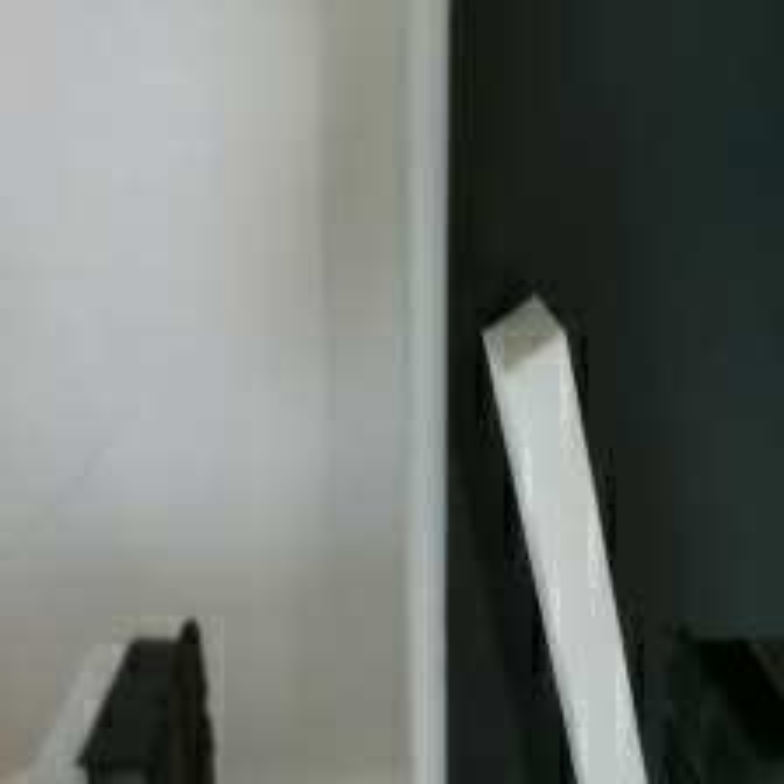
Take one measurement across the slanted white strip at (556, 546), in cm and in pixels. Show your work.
Real size ≈ 2.3 cm
Edge pixels: (531, 552), (599, 538)
Apparent size = sqrt((599 - 531)^2 + (552 - 538)^2) = 69 px
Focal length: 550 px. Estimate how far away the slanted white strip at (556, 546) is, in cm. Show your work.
Depth = focal length * real size / apparent size = 550 * 2.3 / 69 = 18.3 cm
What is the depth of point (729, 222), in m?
0.201
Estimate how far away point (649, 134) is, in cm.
19.4
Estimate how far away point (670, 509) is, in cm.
21.8
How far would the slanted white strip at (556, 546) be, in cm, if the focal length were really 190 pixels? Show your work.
Depth = focal length * real size / apparent size = 190 * 2.3 / 69 = 6.3 cm
